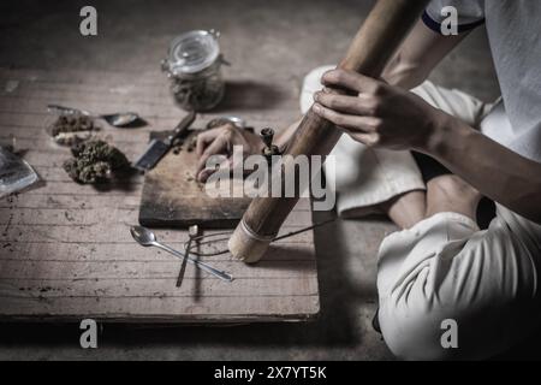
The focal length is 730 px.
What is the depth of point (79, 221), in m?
0.97
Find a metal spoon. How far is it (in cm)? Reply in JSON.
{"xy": [152, 241], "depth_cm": 94.3}
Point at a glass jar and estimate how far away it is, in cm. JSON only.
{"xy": [195, 70], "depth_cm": 106.0}
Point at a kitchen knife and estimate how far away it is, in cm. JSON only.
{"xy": [162, 146], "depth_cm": 103.3}
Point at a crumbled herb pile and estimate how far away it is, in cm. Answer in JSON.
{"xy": [95, 163], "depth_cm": 99.3}
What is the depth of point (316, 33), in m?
1.43
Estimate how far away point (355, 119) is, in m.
0.80
